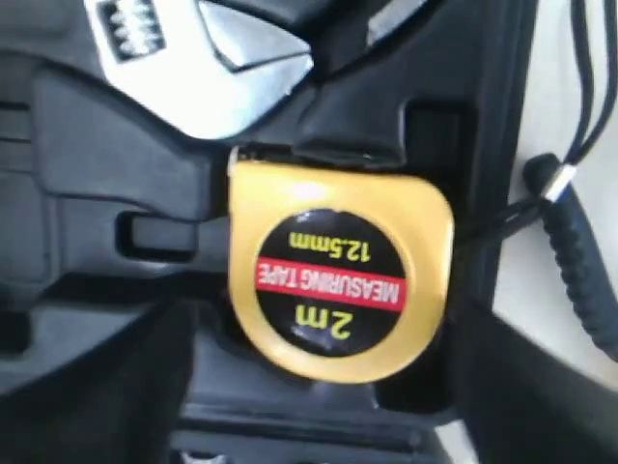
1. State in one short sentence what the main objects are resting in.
The tape measure and the wrench are resting in a black molded case.
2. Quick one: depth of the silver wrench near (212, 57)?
0.123 metres.
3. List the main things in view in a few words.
tape measure, adjustable wrench, black tool case, black cord
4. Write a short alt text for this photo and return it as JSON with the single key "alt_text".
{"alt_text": "A yellow tape measure and a silver adjustable wrench in a black molded tool case"}
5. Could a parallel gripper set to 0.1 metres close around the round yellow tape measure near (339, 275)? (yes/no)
Yes.
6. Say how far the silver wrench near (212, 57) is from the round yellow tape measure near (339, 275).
0.065 metres.
